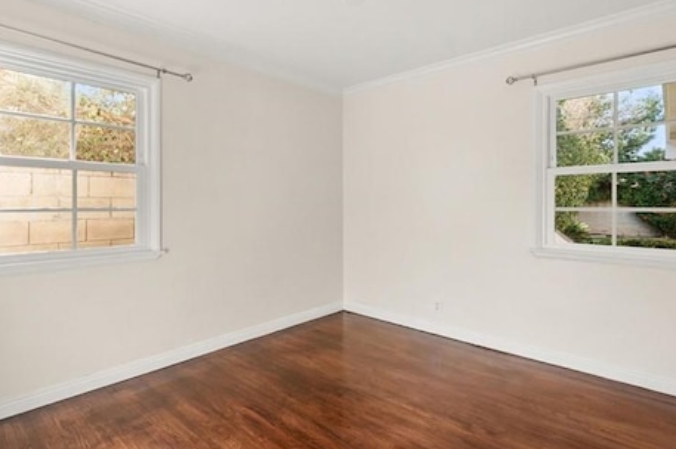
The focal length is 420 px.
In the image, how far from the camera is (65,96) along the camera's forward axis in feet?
9.09

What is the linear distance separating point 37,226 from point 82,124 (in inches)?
28.1

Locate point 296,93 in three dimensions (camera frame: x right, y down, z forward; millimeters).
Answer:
(-398, -1277, 4191)

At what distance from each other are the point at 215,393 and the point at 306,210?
6.89 feet

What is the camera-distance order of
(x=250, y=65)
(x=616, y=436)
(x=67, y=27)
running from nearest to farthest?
(x=616, y=436)
(x=67, y=27)
(x=250, y=65)

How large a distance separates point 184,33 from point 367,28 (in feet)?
4.42

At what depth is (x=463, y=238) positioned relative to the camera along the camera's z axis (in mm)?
3676

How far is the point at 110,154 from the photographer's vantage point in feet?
9.68

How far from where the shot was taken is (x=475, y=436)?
2146 millimetres

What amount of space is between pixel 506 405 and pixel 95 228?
2.92 m

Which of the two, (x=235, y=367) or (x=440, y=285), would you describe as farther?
(x=440, y=285)

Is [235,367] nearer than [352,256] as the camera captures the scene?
Yes

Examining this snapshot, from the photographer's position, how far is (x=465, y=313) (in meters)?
3.66

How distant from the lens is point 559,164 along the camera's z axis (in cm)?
318

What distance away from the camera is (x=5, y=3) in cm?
249

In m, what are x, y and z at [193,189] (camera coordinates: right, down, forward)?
(-1.14, -0.27, 3.35)

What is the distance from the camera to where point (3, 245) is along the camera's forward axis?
249cm

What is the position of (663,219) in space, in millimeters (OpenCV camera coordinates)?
(2162, -31, 2694)

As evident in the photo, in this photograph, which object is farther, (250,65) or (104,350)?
(250,65)

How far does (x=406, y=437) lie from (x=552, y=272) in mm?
1794

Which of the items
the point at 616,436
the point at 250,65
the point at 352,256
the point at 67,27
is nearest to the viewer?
the point at 616,436

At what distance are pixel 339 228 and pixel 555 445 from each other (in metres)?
3.06

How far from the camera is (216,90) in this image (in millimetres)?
3514
